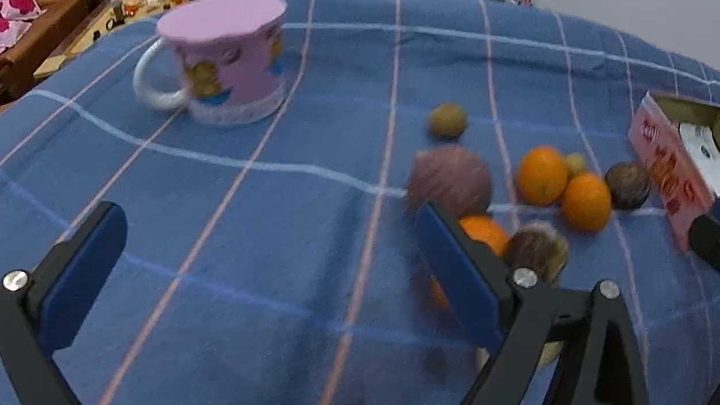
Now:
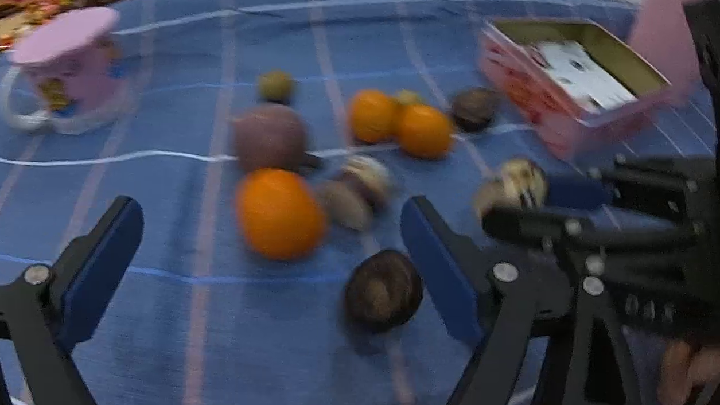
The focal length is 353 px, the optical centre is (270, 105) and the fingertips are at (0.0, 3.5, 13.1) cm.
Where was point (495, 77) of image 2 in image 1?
[644, 153]
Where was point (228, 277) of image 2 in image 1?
[383, 331]
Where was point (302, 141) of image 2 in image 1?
[487, 193]
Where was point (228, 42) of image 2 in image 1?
[391, 60]
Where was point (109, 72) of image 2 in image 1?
[271, 67]
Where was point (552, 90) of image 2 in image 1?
[694, 179]
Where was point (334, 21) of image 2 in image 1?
[502, 60]
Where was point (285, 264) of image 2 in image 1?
[446, 326]
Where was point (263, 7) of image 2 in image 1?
[431, 30]
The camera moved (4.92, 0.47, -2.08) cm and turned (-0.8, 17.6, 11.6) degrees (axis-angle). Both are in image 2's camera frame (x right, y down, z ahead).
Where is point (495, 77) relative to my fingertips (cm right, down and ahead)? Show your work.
Same point in image 1: (644, 153)
Lens distortion: too large to triangulate
Depth by eye: about 27.7 cm
Right of the camera: about 20.9 cm
Down from the camera: about -2.6 cm
From the fingertips = (right, down, depth) - fingertips = (20.9, -2.6, 27.7) - (0.0, 3.5, 13.1) = (20.9, -6.1, 14.6) cm
If I closed now, would that point be between the fingertips? no
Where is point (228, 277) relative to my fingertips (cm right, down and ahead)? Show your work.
Same point in image 1: (383, 331)
Lens distortion: too large to triangulate
Depth by eye: about 16.6 cm
Right of the camera: about -2.2 cm
Down from the camera: about 9.0 cm
From the fingertips = (right, down, depth) - fingertips = (-2.2, 9.0, 16.6) - (0.0, 3.5, 13.1) = (-2.2, 5.5, 3.5) cm
If I closed now, would that point be between the fingertips? no
